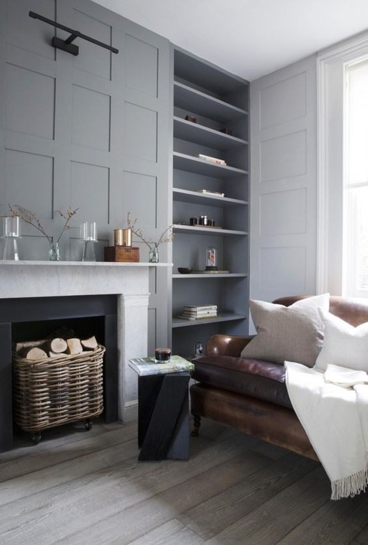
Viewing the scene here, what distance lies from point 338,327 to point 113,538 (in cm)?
156

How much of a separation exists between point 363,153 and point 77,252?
2371 millimetres

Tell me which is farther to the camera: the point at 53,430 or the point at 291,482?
the point at 53,430

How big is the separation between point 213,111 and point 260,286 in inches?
70.6

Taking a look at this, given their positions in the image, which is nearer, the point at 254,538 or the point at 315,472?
the point at 254,538

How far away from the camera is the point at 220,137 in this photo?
3.68 m

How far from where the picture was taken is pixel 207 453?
2217mm

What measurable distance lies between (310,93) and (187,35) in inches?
45.3

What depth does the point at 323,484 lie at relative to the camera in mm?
1908

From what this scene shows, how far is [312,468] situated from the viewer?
2.06m

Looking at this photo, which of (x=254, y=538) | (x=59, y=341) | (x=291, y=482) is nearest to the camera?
(x=254, y=538)

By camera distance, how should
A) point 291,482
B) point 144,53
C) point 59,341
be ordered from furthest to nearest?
point 144,53 > point 59,341 > point 291,482

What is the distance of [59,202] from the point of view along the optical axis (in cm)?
253

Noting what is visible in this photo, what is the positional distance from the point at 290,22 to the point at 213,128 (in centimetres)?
131

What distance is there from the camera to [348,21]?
2879 mm

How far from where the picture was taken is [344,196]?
10.4 feet

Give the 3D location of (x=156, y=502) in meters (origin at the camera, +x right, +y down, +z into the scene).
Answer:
(-0.13, 1.04, 1.75)

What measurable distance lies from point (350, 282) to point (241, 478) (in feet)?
6.15

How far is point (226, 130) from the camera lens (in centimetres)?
382

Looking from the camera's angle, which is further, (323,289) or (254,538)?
(323,289)

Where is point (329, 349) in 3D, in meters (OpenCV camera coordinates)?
(0.84, 0.44, 2.22)

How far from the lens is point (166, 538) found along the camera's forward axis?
1.53 m

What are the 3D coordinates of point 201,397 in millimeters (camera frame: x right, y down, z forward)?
(109, 761, 2354)
